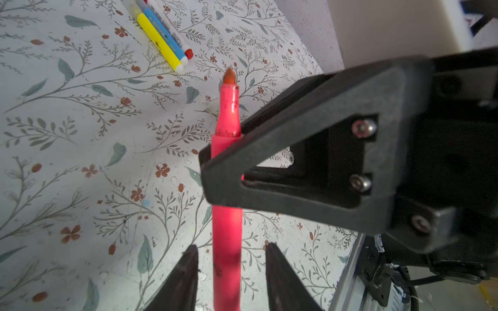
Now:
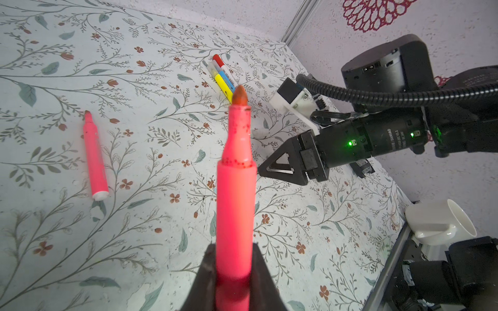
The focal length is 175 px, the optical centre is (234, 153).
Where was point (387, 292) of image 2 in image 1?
[359, 265]
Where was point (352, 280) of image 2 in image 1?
[325, 265]
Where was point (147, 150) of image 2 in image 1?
[9, 162]
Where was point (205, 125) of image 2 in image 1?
[124, 101]
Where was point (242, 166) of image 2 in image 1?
moved
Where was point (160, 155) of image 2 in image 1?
[37, 167]
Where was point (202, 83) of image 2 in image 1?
[116, 30]
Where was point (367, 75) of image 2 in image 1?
moved
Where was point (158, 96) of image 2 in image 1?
[26, 59]
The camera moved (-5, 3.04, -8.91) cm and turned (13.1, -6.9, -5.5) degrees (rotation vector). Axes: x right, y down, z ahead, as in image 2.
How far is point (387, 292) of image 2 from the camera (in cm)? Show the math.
Same point in image 1: (359, 265)
Lens distortion: small, but non-square pixels can throw off triangulation
Depth ≈ 31.4 cm
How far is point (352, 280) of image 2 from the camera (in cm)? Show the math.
Same point in image 1: (325, 265)
Lens distortion: small, but non-square pixels can throw off triangulation
Depth ≈ 30.0 cm
